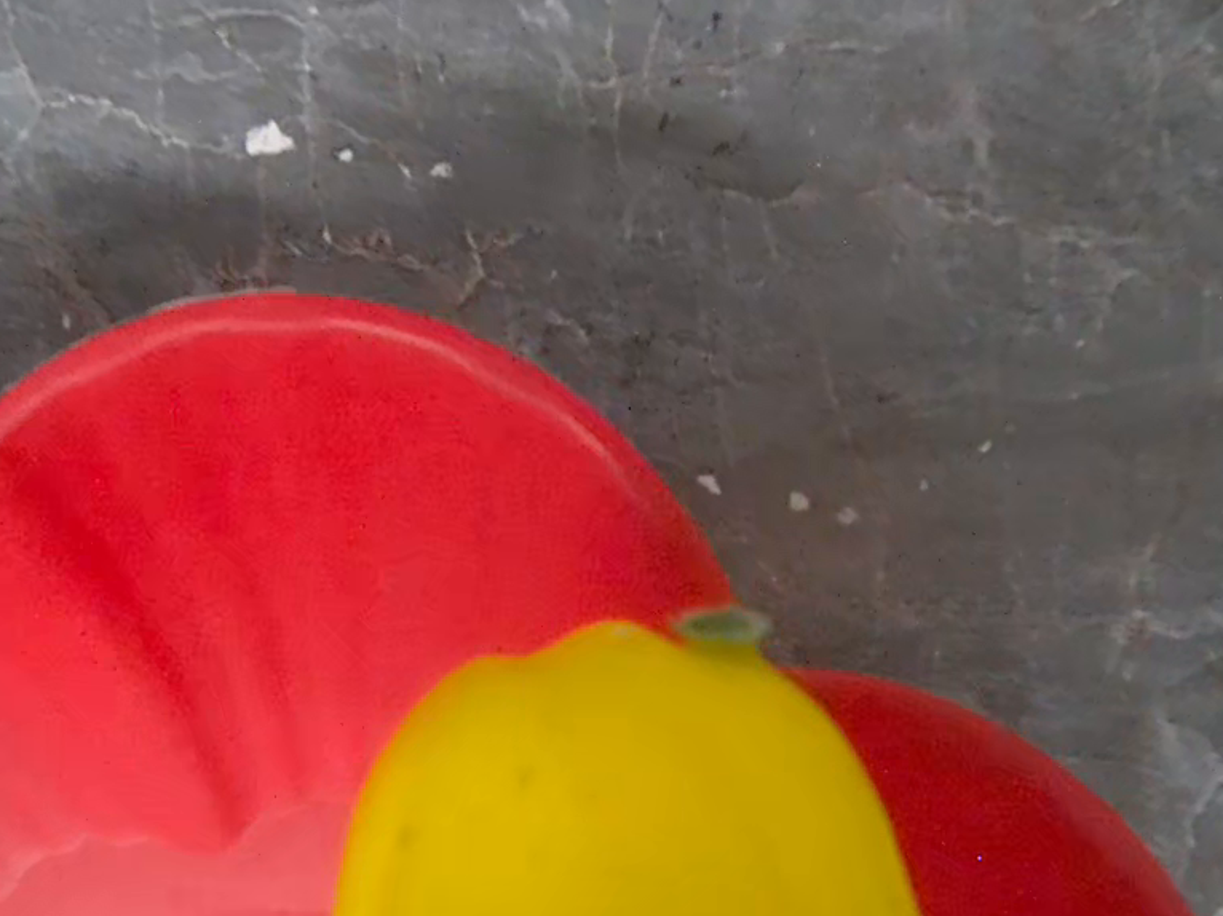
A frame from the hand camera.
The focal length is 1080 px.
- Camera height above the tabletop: 15.9 centimeters.
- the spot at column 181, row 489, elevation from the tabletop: 4.0 centimeters.
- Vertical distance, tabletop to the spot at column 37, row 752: 1.9 centimeters.
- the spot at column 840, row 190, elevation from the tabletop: 0.0 centimeters.
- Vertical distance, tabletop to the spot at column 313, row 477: 3.9 centimeters.
